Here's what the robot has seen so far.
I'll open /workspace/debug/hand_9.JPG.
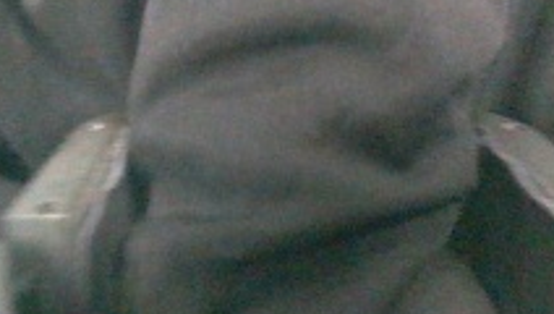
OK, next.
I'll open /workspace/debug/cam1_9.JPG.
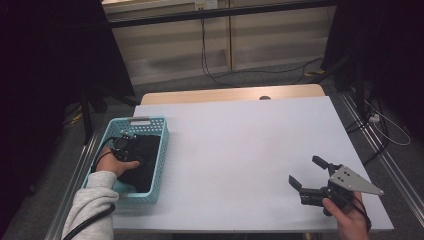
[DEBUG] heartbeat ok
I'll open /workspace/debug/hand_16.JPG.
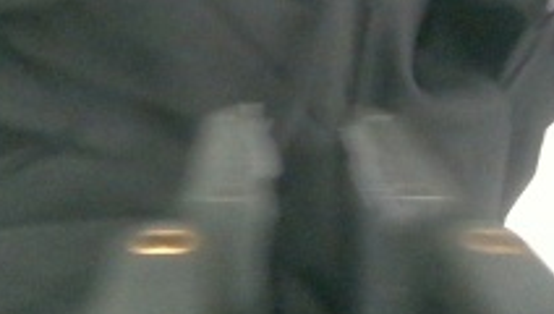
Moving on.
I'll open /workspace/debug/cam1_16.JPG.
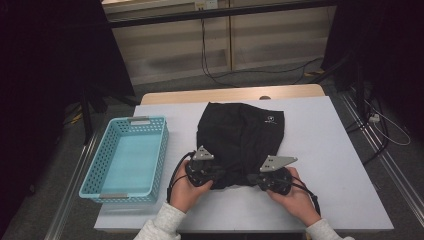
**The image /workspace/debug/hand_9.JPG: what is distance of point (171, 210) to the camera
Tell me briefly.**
8.6 centimetres from the camera.

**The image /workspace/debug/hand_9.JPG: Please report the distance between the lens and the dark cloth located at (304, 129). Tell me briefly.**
Around 8.5 centimetres.

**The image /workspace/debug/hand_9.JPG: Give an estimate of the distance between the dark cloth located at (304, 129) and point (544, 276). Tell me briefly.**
3.9 centimetres

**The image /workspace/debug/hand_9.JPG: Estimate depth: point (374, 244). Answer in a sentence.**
That's 9.0 centimetres.

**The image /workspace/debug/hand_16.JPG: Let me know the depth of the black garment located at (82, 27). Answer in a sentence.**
It's roughly 12.4 centimetres from the lens.

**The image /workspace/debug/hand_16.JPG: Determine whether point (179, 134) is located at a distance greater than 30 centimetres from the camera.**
nope

